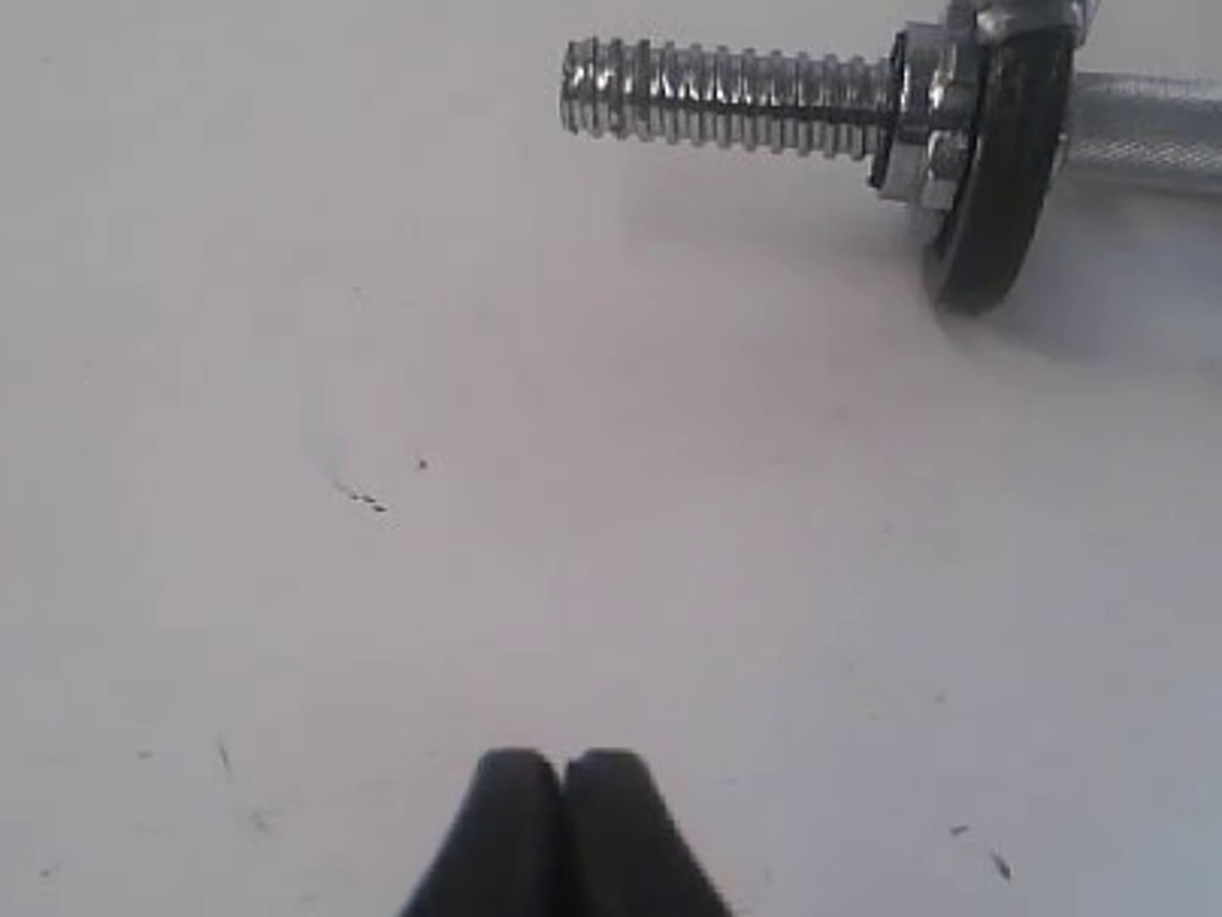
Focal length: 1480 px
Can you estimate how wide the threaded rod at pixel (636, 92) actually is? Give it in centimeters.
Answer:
I'd put it at 2.1 centimeters.
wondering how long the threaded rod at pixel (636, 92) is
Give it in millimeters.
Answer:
It measures roughly 78 millimeters.
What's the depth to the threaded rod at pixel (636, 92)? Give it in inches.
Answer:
Looks like 14.0 inches.
